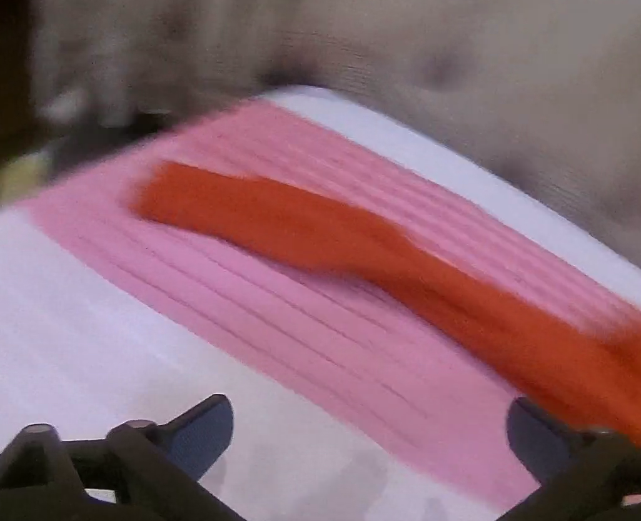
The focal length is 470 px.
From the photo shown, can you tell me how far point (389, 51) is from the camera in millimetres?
517

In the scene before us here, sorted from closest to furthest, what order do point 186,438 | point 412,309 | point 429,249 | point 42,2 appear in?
point 186,438, point 412,309, point 429,249, point 42,2

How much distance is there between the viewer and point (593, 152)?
1.507ft

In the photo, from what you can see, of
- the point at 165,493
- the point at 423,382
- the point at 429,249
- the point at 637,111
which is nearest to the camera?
the point at 165,493

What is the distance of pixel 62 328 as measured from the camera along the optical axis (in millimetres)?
207

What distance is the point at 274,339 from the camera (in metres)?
0.24

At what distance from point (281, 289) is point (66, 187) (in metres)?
0.17

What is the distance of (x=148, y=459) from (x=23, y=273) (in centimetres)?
19.5

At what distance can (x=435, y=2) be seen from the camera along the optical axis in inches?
18.06

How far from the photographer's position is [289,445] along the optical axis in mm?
199

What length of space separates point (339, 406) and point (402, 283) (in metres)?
0.10

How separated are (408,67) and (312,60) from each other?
119mm

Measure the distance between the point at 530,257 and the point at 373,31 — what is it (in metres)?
0.32

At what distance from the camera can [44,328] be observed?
203mm

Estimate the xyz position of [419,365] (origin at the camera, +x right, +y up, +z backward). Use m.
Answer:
(0.056, -0.060, -0.258)

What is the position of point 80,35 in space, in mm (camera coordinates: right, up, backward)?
(-418, 388, -660)

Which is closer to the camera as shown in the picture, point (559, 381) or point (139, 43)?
point (559, 381)

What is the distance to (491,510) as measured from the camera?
0.20 m

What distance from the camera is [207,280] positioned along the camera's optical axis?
0.862ft

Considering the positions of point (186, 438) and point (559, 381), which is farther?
point (559, 381)

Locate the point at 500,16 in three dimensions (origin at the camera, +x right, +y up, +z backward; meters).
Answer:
(0.191, 0.274, -0.440)

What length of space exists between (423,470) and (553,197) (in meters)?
0.43

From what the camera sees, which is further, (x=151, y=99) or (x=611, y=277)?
(x=151, y=99)
